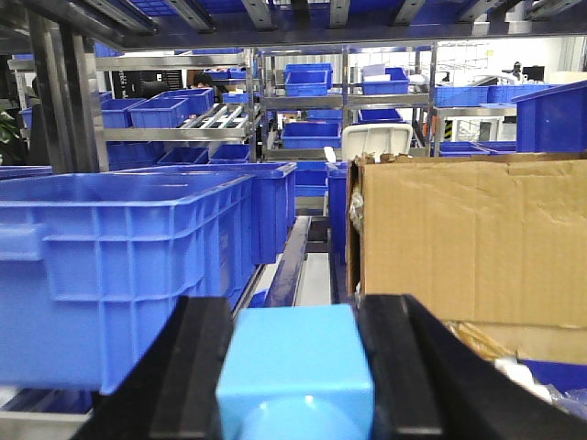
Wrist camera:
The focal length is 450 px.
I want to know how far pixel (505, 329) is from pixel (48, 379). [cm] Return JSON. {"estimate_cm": 41.8}
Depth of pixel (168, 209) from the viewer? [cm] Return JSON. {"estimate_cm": 35.8}
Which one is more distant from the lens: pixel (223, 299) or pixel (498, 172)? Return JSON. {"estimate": "pixel (498, 172)"}
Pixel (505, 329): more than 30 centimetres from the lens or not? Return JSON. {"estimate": true}
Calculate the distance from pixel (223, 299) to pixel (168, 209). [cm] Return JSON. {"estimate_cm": 26.1}
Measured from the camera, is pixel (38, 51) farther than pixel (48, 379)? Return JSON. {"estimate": true}
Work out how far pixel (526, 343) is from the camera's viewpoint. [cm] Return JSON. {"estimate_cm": 44.1}
